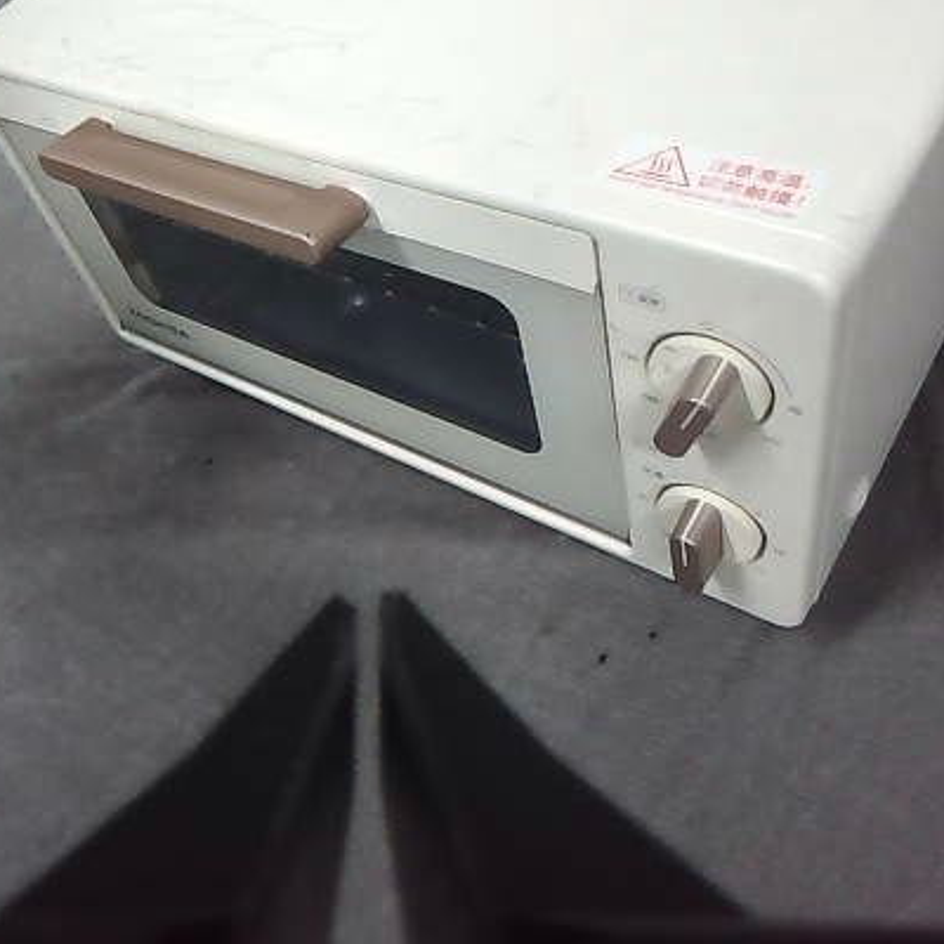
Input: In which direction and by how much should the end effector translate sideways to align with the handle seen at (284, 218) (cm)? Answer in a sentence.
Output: The horizontal offset in the image from the tool tip to the handle seen at (284, 218) is 2.6 cm left.
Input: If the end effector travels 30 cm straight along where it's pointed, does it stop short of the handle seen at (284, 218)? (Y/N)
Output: N
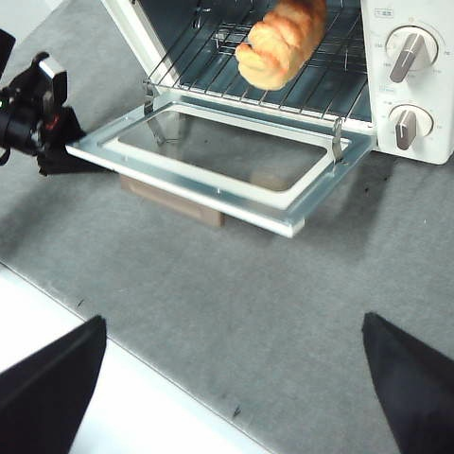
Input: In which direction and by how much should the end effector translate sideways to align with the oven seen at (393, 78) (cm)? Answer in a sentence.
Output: The horizontal offset in the image from the tool tip to the oven seen at (393, 78) is 11.6 cm right.
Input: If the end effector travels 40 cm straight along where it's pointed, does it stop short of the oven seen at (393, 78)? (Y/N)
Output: N
